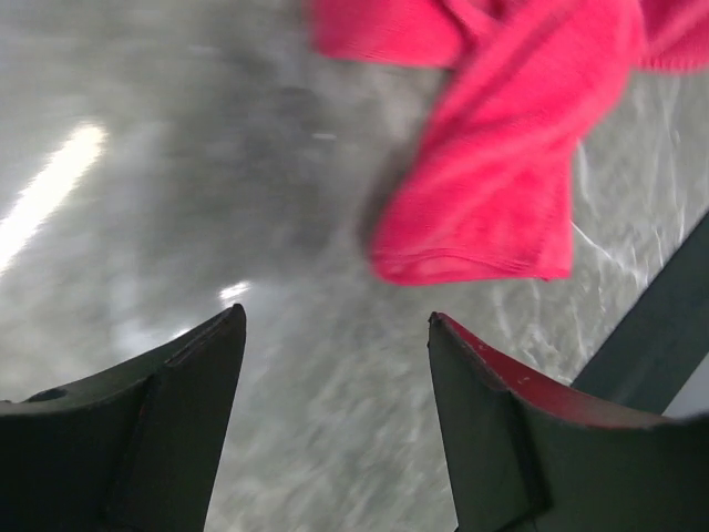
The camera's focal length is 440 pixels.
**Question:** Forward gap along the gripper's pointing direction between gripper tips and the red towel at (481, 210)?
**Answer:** around 86 mm

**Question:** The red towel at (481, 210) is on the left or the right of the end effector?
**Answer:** right

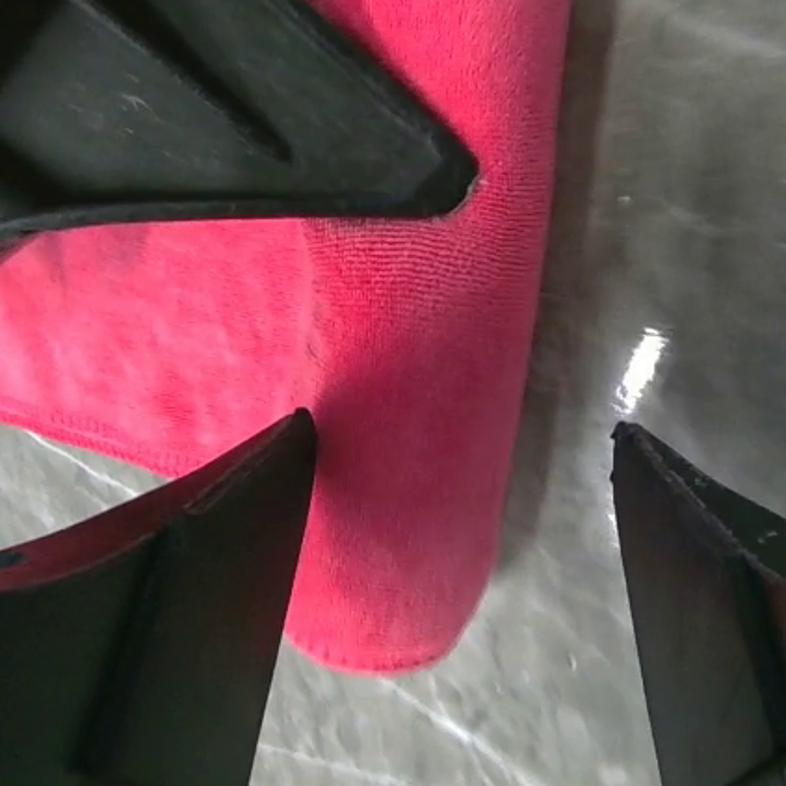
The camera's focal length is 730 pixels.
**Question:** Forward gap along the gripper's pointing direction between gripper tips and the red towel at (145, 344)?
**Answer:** around 65 mm

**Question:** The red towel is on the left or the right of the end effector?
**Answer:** left

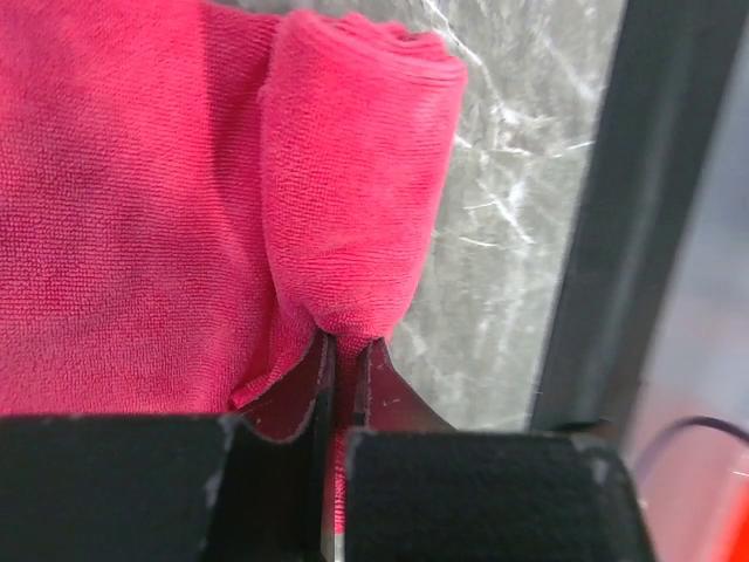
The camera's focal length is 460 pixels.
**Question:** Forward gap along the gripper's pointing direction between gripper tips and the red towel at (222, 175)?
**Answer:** around 23 mm

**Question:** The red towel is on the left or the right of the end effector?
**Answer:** left

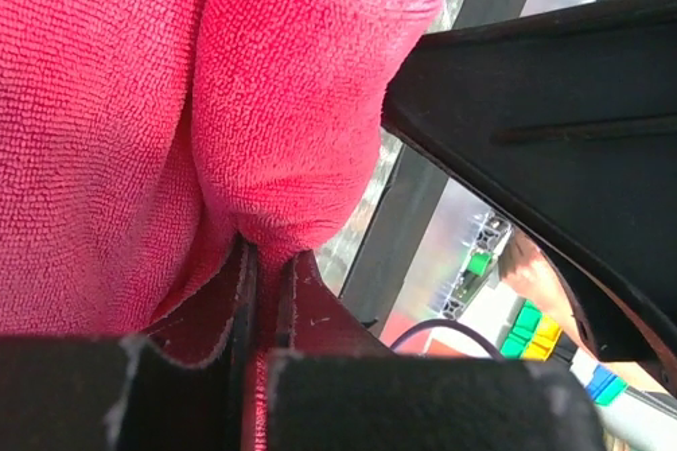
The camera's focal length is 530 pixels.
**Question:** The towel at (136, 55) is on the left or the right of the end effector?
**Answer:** left

